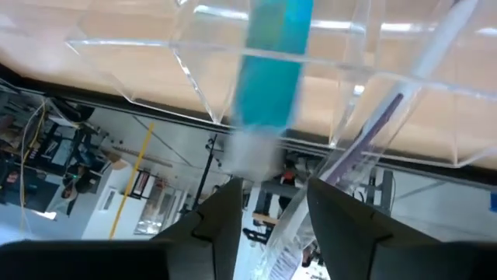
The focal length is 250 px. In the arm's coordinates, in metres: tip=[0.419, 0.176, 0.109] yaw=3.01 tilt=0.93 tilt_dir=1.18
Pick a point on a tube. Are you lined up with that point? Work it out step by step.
Tube: at (273, 70)
Where the gripper would land if it went straight down: (296, 114)
Offset right in the image ≈ -0.017 m
Offset up in the image ≈ 0.006 m
Image right, in the arm's axes = (cos(yaw), sin(yaw)) = (cos(3.01), sin(3.01)) = (-0.991, 0.131)
Image up, in the arm's axes = (-sin(yaw), cos(yaw)) = (-0.131, -0.991)
Move = offset right × image right + offset up × image up = -0.017 × (-0.991, 0.131) + 0.006 × (-0.131, -0.991) = (0.016, -0.008) m
Target = tip + move = (0.419, 0.176) + (0.016, -0.008) = (0.435, 0.168) m
Distance to move = √(0.016² + (-0.008)²) = 0.018 m
Lined up (within 0.02 m)? 0.018 < 0.02, so yes
